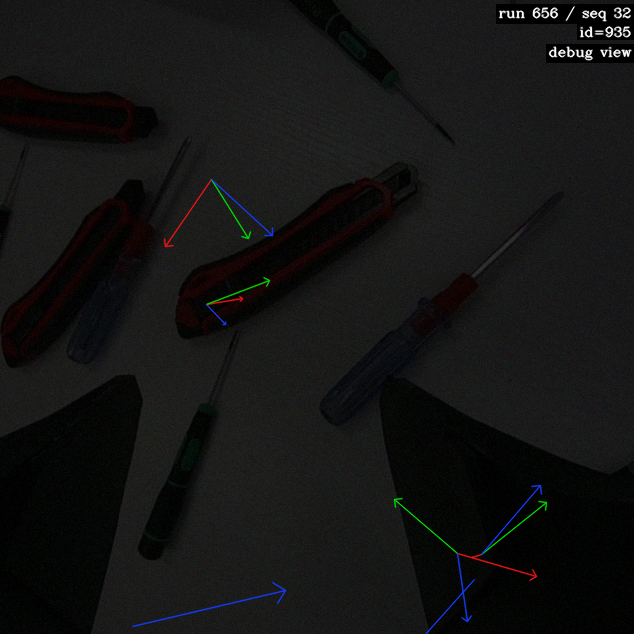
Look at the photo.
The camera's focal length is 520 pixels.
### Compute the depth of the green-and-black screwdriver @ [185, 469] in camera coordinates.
30.7 centimetres.

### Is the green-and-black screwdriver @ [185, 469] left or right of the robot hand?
Left.

